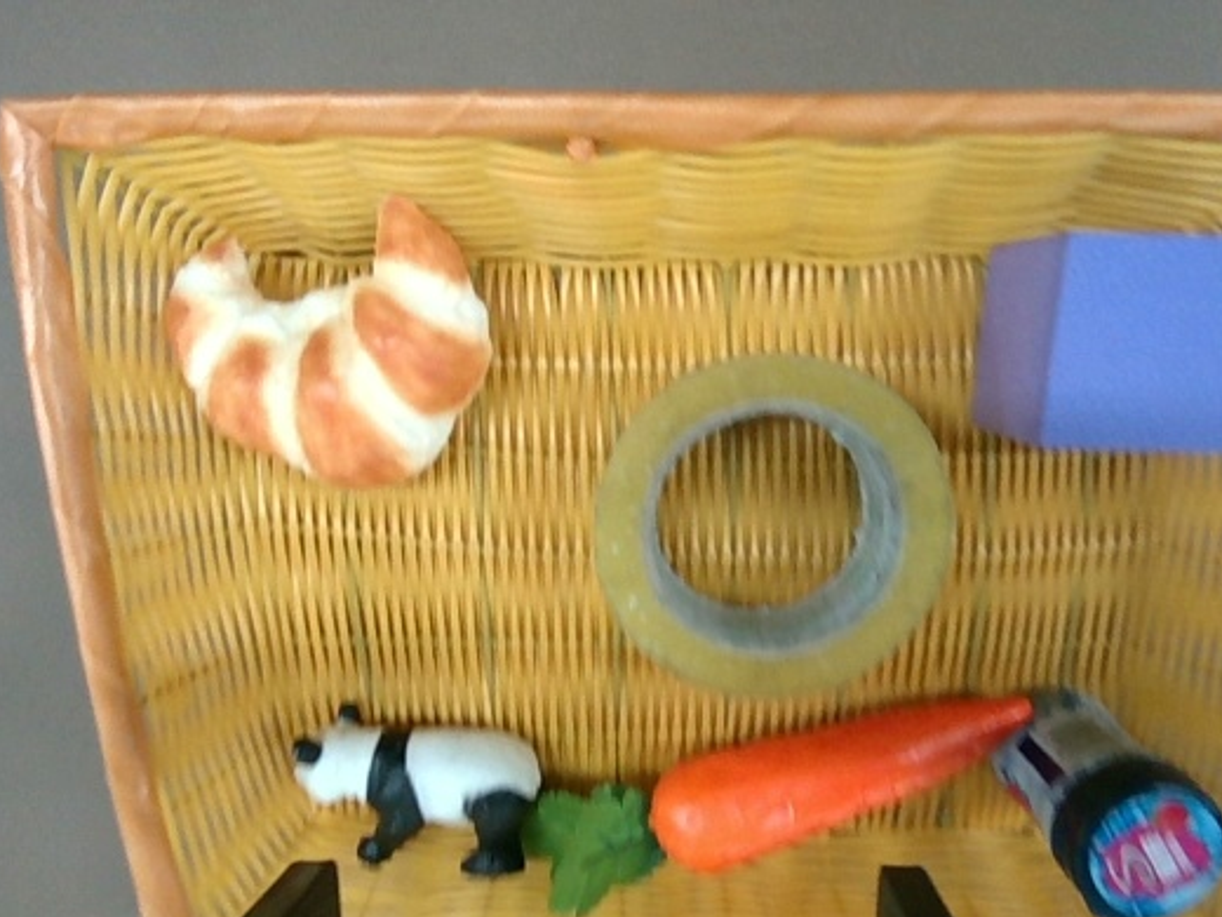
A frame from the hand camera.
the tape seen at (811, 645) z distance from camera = 29.8 centimeters
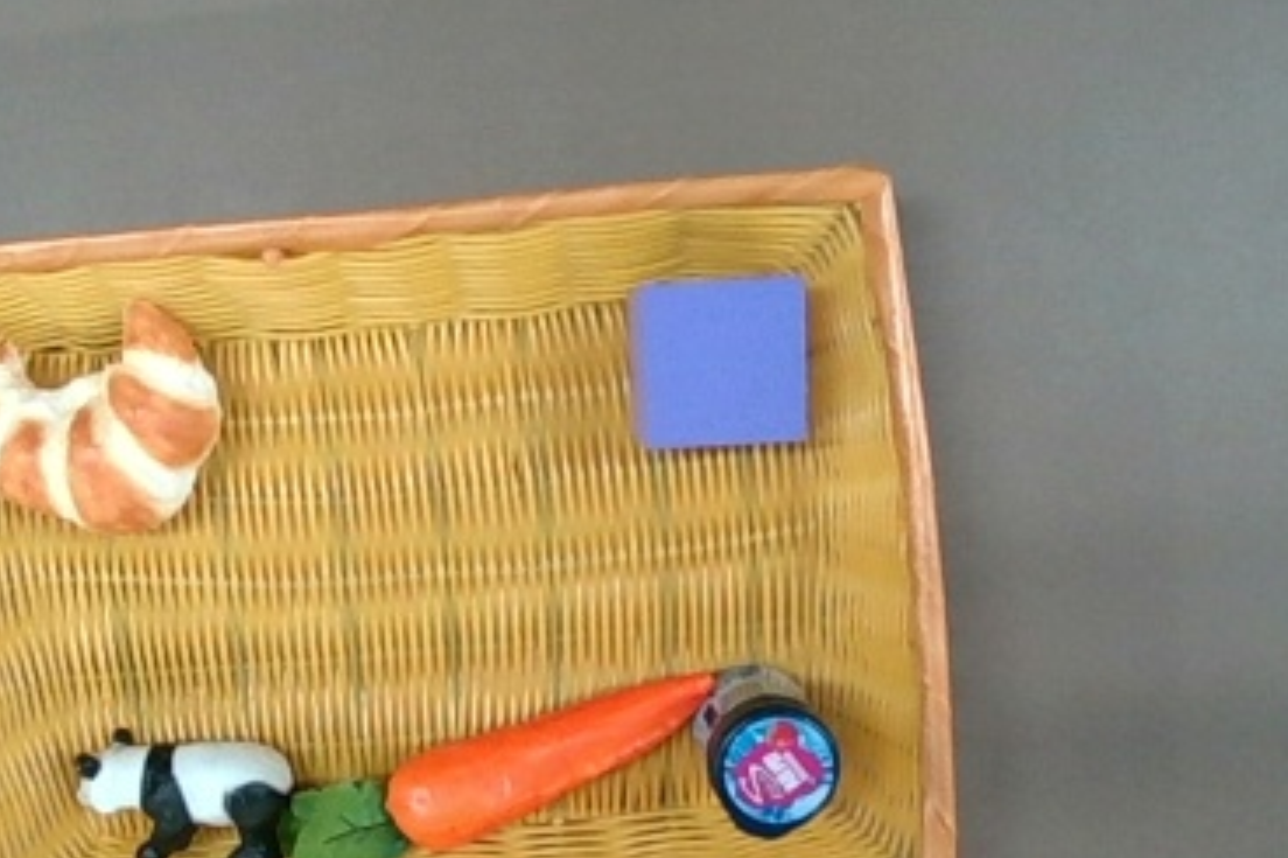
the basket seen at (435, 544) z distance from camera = 57.2 centimeters
